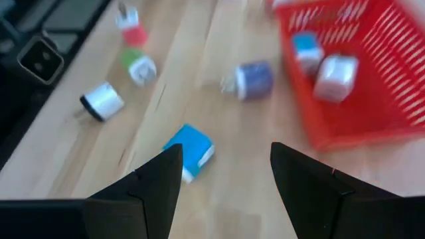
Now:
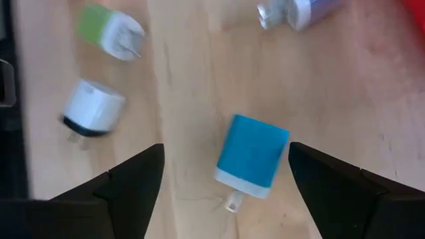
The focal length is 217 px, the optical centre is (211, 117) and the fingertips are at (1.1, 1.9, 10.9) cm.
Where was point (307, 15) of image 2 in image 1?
[243, 91]
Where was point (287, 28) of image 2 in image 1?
[236, 99]
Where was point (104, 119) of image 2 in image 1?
[106, 108]
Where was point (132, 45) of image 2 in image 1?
[146, 77]
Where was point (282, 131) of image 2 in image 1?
[208, 139]
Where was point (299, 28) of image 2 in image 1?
[241, 99]
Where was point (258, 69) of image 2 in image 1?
[212, 115]
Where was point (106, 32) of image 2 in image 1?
[135, 63]
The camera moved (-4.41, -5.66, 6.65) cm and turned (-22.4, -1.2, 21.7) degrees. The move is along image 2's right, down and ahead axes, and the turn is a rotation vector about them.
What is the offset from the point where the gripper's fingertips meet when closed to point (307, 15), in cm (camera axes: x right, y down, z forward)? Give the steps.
In image 1: (243, 91)
Lens distortion: small
Without the rotation = (243, 91) rotated by (22.4, 1.2, -21.7) degrees = (221, -16)
Shift in x = 221 - 307 = -86 px
Pixels from centre = 221 - 211 = 10 px
Depth = (focal length * move right - pixels from centre * move ahead) / shift = (217 * (-4.41) - 10 * 6.65) / (-86) = (-956.97 - 66.5) / (-86) = -1023.47 / (-86) = 11.9 cm
Right of the camera = (x - centre x) * depth / focal length = (307 - 211) * 11.9 / 217 = 5.3 cm
Down from the camera = (y - centre y) * depth / focal length = (15 - 117) * 11.9 / 217 = -5.6 cm
Offset = (right, down, depth) - fingertips = (5.3, -5.6, 11.9) - (1.1, 1.9, 10.9) = (4.2, -7.5, 1.0) cm
Would closing now pinch that exact spot? no
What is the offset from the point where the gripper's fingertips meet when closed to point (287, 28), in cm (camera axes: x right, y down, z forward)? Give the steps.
In image 1: (236, 99)
Lens distortion: small
Without the rotation = (236, 99) rotated by (22.4, 1.2, -21.7) degrees = (217, -3)
Shift in x = 217 - 287 = -70 px
Pixels from centre = 217 - 211 = 6 px
Depth = (focal length * move right - pixels from centre * move ahead) / shift = (217 * (-4.41) - 6 * 6.65) / (-70) = (-956.97 - 39.9) / (-70) = -996.87 / (-70) = 14.2 cm
Right of the camera = (x - centre x) * depth / focal length = (287 - 211) * 14.2 / 217 = 5.0 cm
Down from the camera = (y - centre y) * depth / focal length = (28 - 117) * 14.2 / 217 = -5.8 cm
Offset = (right, down, depth) - fingertips = (5.0, -5.8, 14.2) - (1.1, 1.9, 10.9) = (3.9, -7.7, 3.3) cm
Would closing now pinch that exact spot? no
